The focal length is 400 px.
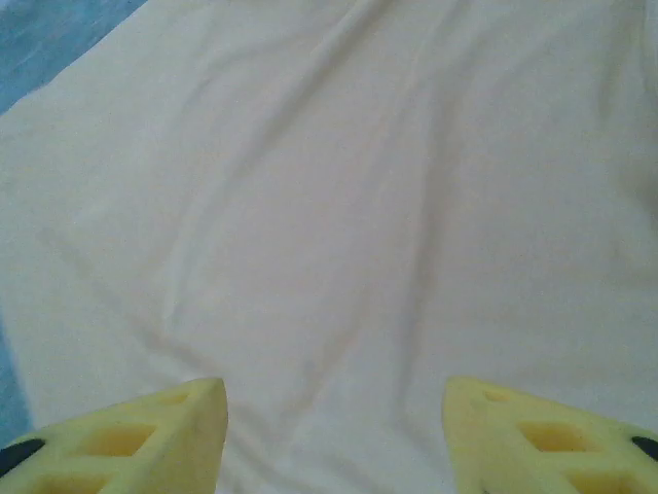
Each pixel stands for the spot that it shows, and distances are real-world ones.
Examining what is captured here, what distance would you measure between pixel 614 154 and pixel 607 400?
0.12m

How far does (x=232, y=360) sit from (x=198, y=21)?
238 millimetres

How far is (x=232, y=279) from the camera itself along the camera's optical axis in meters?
0.28

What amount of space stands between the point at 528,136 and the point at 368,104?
87 millimetres

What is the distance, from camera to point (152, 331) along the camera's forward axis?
0.32 meters

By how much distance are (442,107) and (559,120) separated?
57 mm

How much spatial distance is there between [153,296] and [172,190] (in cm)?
8.7

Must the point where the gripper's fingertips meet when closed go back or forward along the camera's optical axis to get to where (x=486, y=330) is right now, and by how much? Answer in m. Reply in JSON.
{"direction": "forward", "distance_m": 0.123}

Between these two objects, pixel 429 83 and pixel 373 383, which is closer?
pixel 429 83

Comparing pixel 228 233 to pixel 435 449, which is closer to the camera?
pixel 435 449

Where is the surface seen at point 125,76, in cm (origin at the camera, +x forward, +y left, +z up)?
(30.5, 15.9, 12.8)

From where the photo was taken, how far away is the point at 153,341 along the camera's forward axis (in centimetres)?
32.2

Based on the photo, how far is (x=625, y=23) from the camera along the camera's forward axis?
17.9cm

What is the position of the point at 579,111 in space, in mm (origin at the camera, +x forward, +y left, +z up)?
(189, -117, 63)

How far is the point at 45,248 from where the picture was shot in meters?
0.37

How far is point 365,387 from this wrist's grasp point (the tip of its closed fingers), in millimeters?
167

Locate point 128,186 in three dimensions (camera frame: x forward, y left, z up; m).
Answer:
(0.317, 0.163, 0.045)

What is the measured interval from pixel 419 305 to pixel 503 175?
0.273 feet

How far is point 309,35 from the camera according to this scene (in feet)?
0.79

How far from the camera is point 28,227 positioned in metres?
0.38

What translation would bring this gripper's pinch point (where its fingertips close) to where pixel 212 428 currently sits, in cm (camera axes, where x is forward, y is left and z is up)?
(-0.9, 2.6, -0.4)

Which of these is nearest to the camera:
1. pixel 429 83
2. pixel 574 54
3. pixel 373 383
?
pixel 574 54

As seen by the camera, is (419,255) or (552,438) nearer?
(552,438)

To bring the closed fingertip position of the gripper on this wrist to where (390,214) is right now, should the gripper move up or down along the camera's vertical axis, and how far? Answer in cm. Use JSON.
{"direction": "up", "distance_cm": 5.2}

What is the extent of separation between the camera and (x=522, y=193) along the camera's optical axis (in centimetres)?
20.3

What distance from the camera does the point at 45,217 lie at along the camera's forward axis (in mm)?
363

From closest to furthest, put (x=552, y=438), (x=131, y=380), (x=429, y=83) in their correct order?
(x=552, y=438)
(x=429, y=83)
(x=131, y=380)
